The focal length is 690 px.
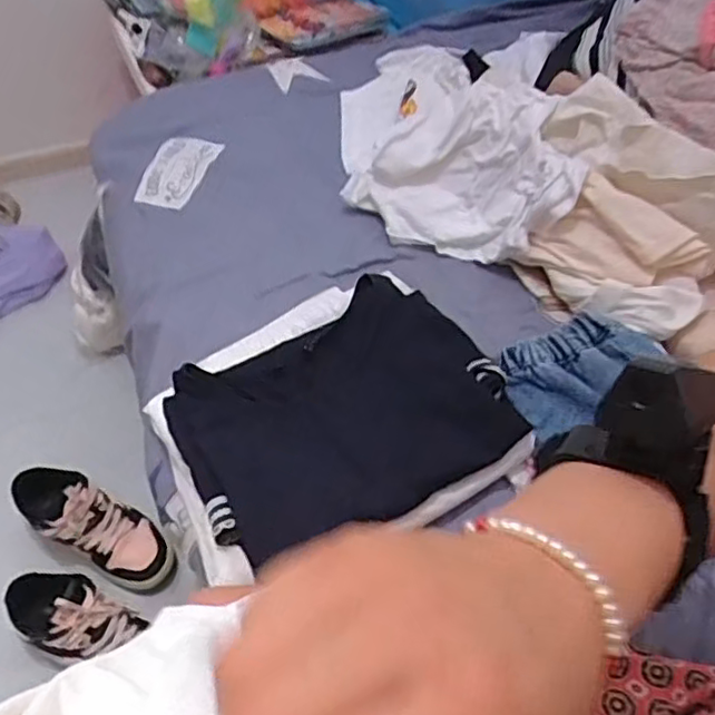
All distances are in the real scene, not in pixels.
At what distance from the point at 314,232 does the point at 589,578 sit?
28.32 inches

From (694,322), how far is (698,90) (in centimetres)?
32.4

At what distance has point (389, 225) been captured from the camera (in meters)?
0.878

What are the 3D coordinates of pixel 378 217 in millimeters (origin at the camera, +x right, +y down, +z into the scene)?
(26, -179, 888)

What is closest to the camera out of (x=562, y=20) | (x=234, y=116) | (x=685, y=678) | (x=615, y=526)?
(x=615, y=526)

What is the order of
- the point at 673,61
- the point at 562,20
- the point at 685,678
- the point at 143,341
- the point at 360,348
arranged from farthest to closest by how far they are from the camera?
the point at 562,20
the point at 673,61
the point at 143,341
the point at 360,348
the point at 685,678

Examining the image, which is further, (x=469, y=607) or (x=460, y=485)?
(x=460, y=485)

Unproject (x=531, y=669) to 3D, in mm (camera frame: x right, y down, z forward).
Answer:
(45, 80, 178)

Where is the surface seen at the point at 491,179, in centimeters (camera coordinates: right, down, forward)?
(16.7, -22.1, 86.3)

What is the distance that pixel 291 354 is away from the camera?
2.281ft

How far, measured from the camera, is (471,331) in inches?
31.65

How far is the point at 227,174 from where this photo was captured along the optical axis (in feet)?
3.127

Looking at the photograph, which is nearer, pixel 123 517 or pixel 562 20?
pixel 123 517

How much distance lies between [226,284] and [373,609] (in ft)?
2.247

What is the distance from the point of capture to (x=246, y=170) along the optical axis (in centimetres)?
95.6

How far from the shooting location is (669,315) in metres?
0.727

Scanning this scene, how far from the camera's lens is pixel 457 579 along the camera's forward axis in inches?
7.64

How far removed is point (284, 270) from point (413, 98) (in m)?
0.403

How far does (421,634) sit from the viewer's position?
172 millimetres

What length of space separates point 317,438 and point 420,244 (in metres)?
0.339

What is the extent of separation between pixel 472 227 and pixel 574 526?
64.5 centimetres

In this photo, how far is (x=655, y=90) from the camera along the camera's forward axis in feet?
2.953

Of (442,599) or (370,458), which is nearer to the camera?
(442,599)
